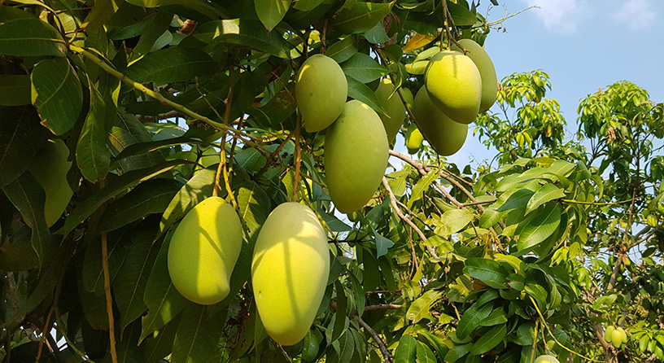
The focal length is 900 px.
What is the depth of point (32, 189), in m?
1.06
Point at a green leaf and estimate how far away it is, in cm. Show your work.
Location: (114, 192)
Edges: (57, 231), (187, 161)
Size in the image = √((187 − 57)² + (231 − 161)²) = 148 px
Actual size ≈ 16.9 cm
Distance = focal length × actual size ÷ size in the image = 900 × 16.9 ÷ 148 = 102.8 cm
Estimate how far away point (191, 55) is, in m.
1.01
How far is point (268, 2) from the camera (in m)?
0.91
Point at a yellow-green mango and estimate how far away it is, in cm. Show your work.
Location: (289, 272)
Edges: (284, 343), (294, 202)
Size in the image = √((294 − 284)² + (343 − 202)²) = 141 px
Actual size ≈ 13.0 cm
Distance = focal length × actual size ÷ size in the image = 900 × 13.0 ÷ 141 = 83.0 cm
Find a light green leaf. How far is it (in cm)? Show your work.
Location: (171, 66)
Edges: (125, 72), (212, 61)
Size in the image = √((212 − 125)² + (72 − 61)²) = 88 px
Actual size ≈ 9.7 cm
Distance = focal length × actual size ÷ size in the image = 900 × 9.7 ÷ 88 = 99.2 cm
